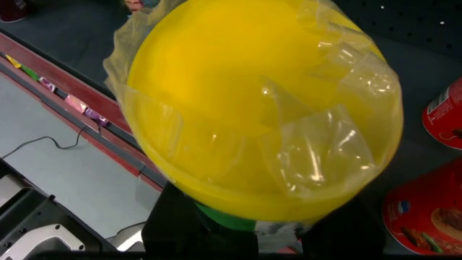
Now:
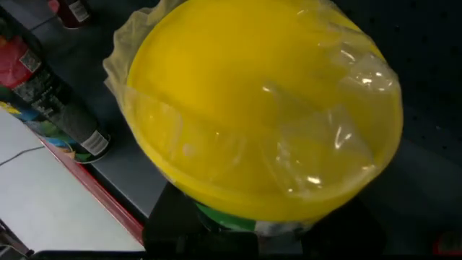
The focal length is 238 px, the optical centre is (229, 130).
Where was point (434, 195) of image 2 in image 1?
[420, 78]
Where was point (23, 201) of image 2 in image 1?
hidden
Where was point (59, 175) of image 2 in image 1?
[63, 162]
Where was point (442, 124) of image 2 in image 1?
[423, 12]
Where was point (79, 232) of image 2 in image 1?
[89, 213]
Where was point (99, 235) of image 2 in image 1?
[110, 214]
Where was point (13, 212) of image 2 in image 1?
hidden
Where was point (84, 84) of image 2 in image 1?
[87, 28]
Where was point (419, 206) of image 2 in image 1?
[407, 88]
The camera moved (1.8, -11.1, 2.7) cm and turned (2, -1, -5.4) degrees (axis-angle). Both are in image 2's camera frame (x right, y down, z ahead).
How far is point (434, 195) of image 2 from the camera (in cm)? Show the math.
In image 1: (420, 78)
Lens distortion: small
Without the rotation = (420, 78) rotated by (-2, 1, 5.4) degrees = (430, 104)
Disparity in y = 104 - 195 = -91 px
Pixels from centre = 104 - 130 = -26 px
Depth = (focal length · move down - pixels from centre · move ahead) / disparity = (238 · (-11.1) - (-26) · 2.7) / (-91) = (-2641.8 - (-70.2)) / (-91) = -2571.6 / (-91) = 28.3 cm
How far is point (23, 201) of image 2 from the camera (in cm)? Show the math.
In image 1: hidden, so can't triangulate
Depth by eye ≈ 123.9 cm
